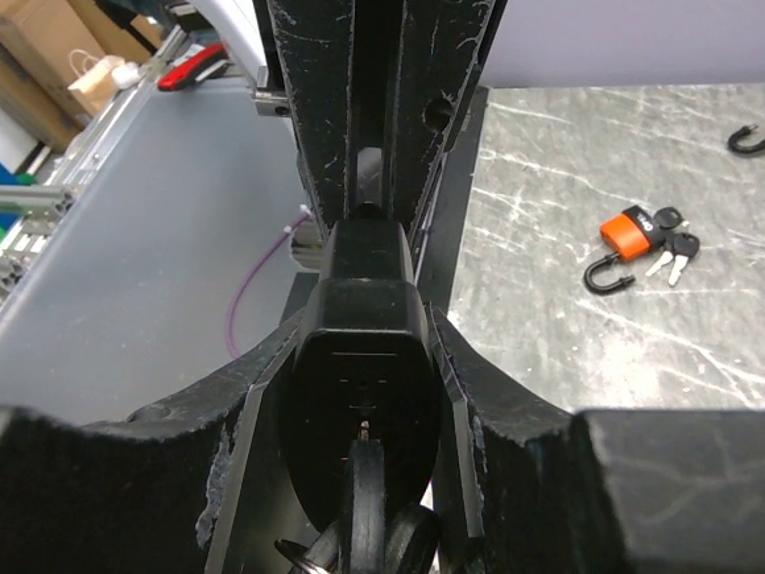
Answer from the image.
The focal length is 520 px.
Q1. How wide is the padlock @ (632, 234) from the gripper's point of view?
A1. 0.046 m

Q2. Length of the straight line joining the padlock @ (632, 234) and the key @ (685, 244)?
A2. 0.048 m

